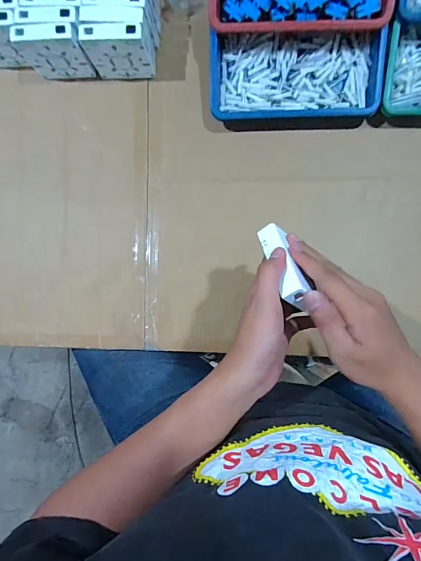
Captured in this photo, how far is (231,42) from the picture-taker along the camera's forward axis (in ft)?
1.73

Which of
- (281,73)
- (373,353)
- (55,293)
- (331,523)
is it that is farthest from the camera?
(55,293)

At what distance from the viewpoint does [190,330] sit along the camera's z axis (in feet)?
1.81

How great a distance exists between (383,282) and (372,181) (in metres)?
0.15

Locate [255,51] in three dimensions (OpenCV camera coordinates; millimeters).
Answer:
(65, -326, 527)

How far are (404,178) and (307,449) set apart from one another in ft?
1.39

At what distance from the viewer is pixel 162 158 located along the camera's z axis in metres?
0.56

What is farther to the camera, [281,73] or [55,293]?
[55,293]

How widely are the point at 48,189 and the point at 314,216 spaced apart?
42.9cm

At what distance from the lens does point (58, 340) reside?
57.2cm

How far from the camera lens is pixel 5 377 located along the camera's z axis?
133.0 cm

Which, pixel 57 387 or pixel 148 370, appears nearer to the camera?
pixel 148 370

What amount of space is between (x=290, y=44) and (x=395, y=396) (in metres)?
0.49

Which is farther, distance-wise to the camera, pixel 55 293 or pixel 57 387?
pixel 57 387

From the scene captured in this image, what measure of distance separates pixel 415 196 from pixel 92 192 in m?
0.50

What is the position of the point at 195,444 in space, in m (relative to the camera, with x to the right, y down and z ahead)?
(-0.014, 0.154, 0.315)

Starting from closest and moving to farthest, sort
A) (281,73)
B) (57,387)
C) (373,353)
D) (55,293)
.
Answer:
(373,353), (281,73), (55,293), (57,387)

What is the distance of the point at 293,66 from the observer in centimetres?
52.6

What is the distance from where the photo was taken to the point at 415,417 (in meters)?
0.32

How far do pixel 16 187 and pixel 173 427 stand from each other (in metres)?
0.49

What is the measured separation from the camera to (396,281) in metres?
0.52

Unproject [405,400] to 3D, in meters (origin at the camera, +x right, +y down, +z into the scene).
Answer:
(0.186, 0.115, 0.322)

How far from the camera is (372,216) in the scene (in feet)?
1.73
